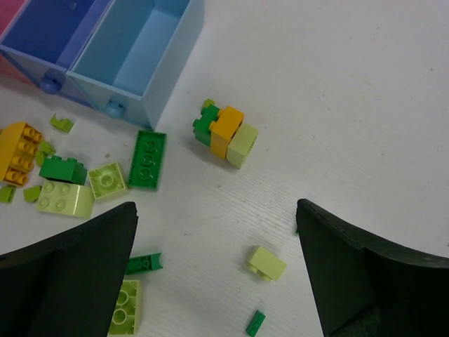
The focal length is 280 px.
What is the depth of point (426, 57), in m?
0.381
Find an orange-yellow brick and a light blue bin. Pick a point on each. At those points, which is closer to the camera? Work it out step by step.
Orange-yellow brick: at (223, 129), depth ~ 26.1 cm
Light blue bin: at (130, 64), depth ~ 33.7 cm
Comparison: 26.1 < 33.7
Answer: orange-yellow brick
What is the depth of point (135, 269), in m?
0.273
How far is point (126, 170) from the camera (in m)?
0.307
